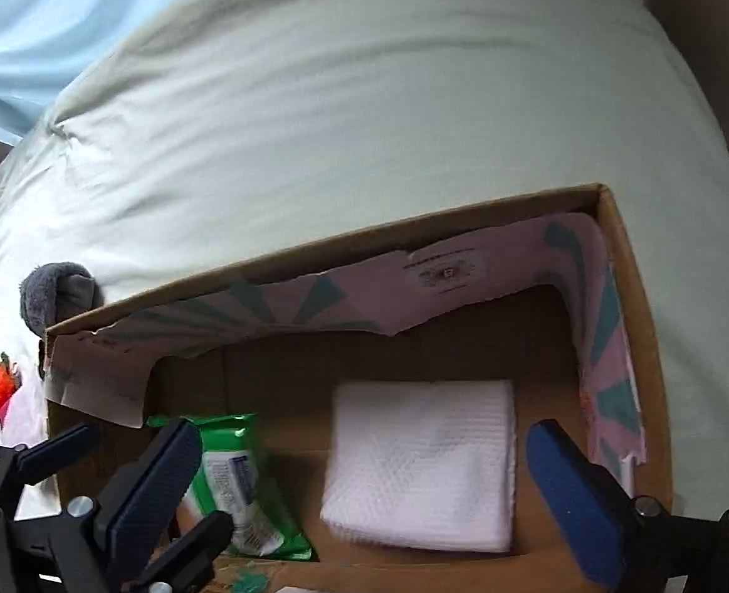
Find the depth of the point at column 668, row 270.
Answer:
6.4 in
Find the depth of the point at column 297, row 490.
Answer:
8.3 in
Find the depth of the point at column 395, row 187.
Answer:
9.2 in
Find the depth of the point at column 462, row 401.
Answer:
7.1 in
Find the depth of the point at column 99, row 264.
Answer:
13.4 in
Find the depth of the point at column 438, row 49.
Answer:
9.6 in
